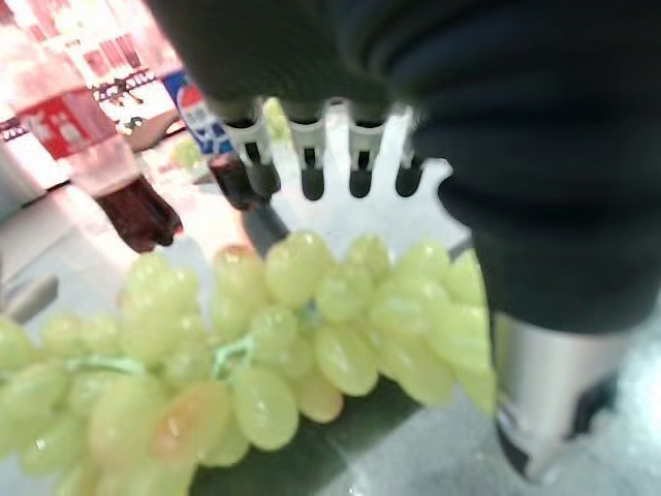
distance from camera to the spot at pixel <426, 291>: 0.131 metres
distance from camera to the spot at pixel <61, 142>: 0.268 metres
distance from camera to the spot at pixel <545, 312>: 0.056 metres
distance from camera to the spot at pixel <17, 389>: 0.133 metres
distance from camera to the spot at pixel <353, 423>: 0.144 metres
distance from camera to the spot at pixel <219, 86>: 0.085 metres
